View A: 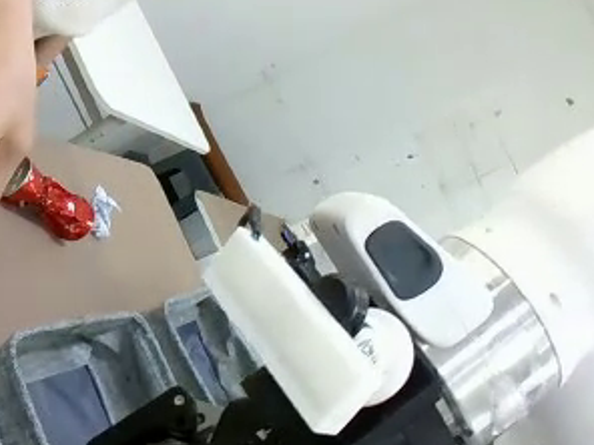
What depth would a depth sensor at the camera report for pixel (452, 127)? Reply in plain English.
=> Around 3.73 m.
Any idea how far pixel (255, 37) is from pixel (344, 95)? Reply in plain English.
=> Roughly 0.65 m in a straight line.
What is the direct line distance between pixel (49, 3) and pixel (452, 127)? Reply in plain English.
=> Straight line: 3.21 m.
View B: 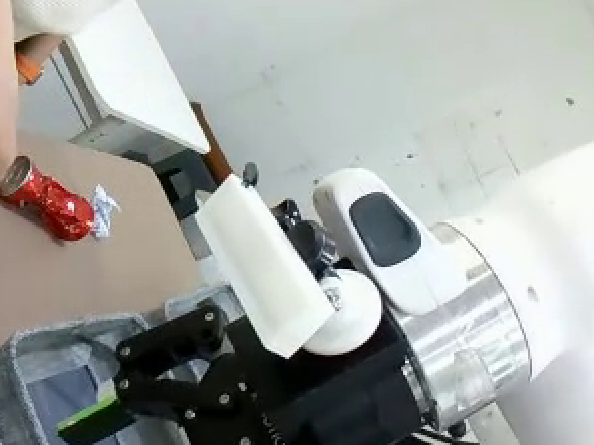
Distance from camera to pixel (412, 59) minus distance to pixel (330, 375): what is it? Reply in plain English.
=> Pixel (412, 59) is farther by 3.51 m.
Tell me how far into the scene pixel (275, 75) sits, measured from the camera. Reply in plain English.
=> About 3.93 m from the camera.
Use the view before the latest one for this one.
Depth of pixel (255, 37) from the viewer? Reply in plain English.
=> Estimated at 3.42 m.
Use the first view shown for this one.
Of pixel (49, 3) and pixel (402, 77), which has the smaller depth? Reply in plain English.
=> It's pixel (49, 3).
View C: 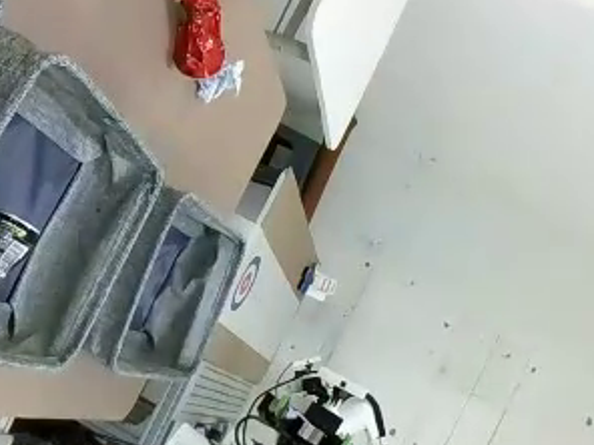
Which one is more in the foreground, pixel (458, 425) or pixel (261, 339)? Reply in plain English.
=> I'd say pixel (261, 339).
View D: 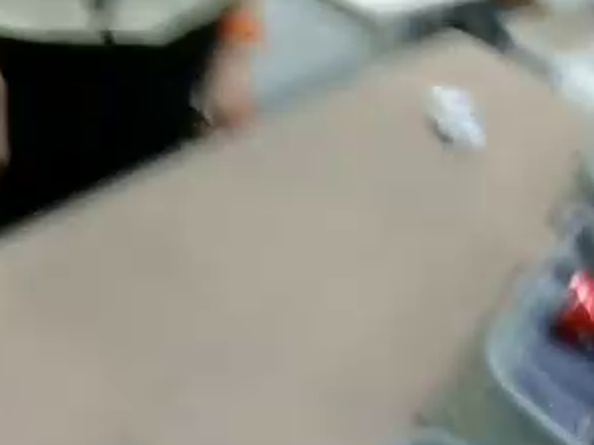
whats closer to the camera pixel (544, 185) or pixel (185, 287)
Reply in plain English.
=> It looks like pixel (185, 287) is nearer.
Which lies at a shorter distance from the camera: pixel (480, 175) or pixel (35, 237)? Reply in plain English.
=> Closer: pixel (35, 237)
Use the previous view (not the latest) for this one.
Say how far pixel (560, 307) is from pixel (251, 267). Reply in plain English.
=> Around 2.12 m.
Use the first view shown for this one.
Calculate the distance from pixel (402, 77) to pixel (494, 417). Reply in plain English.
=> Around 3.64 m, point to point.
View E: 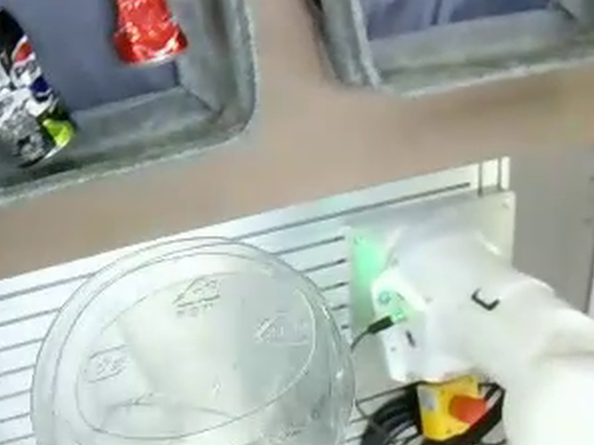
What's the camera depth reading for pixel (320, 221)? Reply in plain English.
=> Approximately 0.83 m.
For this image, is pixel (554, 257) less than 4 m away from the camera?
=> yep
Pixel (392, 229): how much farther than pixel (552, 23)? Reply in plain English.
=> Around 0.19 m deeper.
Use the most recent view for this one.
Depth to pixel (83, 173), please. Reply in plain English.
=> It's 0.49 m away.
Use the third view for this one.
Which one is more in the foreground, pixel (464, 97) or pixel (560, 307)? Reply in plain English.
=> I'd say pixel (464, 97).
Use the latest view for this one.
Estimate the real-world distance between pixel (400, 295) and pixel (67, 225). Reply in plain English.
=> It comes to 0.42 m.
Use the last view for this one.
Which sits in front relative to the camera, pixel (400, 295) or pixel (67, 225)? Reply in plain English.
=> The closer one is pixel (67, 225).
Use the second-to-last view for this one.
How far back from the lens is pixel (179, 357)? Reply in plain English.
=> Estimated at 0.43 m.
